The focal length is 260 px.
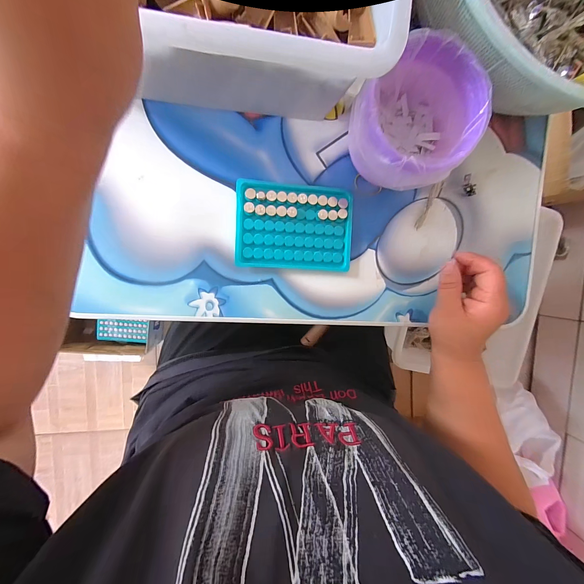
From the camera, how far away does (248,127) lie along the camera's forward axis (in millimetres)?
290

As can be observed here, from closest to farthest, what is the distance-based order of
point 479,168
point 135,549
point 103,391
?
point 135,549
point 479,168
point 103,391

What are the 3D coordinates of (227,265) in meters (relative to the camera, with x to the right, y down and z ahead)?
(-0.072, -0.029, 0.289)

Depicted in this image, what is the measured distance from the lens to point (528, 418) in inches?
33.09

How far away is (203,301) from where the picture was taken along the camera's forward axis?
29.2 cm

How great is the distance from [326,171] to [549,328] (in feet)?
3.664

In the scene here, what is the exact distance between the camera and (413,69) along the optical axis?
9.70 inches

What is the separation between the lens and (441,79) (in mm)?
251

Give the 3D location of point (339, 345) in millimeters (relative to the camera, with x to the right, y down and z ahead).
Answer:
(67, 76, 366)

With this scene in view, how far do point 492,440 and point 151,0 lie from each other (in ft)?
1.672

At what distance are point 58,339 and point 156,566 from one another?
156 mm

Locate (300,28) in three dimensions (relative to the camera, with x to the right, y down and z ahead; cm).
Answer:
(0.7, -21.6, 21.8)

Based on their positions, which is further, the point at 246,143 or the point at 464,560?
the point at 246,143

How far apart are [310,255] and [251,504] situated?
231 millimetres

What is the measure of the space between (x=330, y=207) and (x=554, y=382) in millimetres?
1154

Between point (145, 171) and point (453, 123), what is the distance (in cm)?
31.9

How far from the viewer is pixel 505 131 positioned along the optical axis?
333 millimetres

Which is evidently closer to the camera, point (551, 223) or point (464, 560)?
point (464, 560)

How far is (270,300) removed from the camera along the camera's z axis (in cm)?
30.5

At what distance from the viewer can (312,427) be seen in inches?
8.34

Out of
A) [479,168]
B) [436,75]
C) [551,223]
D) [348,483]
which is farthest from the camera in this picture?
[551,223]

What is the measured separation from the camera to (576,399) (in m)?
0.857

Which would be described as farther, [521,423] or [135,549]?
[521,423]
